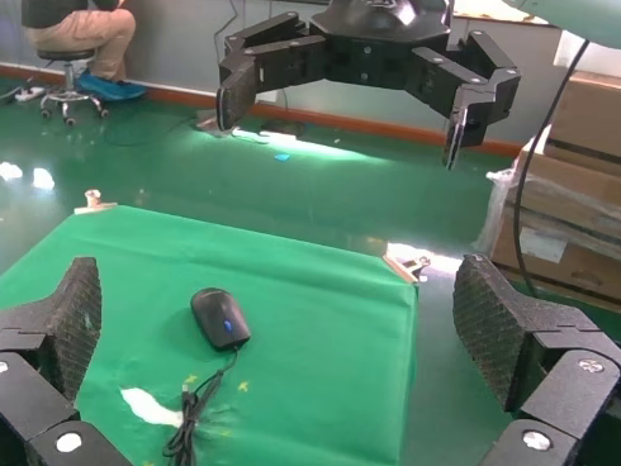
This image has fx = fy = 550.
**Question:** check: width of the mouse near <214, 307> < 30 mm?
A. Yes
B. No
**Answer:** B.

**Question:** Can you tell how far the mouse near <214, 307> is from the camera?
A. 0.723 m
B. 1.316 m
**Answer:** A.

